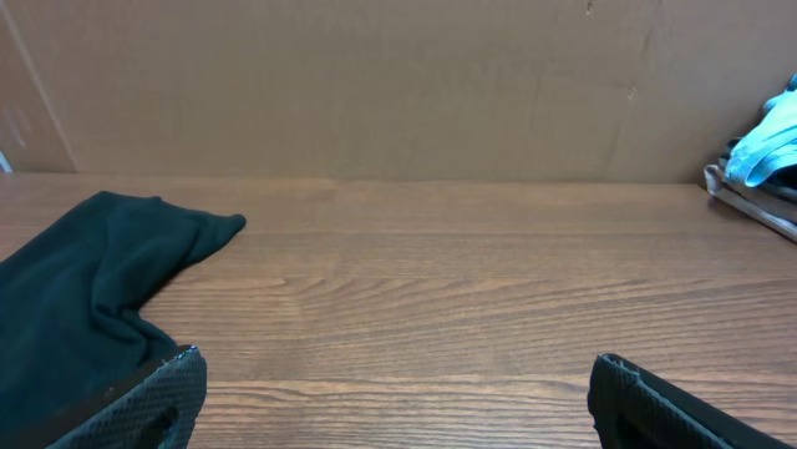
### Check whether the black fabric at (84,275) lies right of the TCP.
no

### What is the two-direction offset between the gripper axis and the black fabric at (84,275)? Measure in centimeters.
Move the gripper 28.3 centimetres left and 12.6 centimetres down.

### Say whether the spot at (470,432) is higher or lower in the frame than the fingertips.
In the frame, the spot at (470,432) appears lower than the fingertips.

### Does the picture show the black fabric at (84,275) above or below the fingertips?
The black fabric at (84,275) appears above the fingertips in the picture.

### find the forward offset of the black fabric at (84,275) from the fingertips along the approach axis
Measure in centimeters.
Around 23.2 centimetres forward.

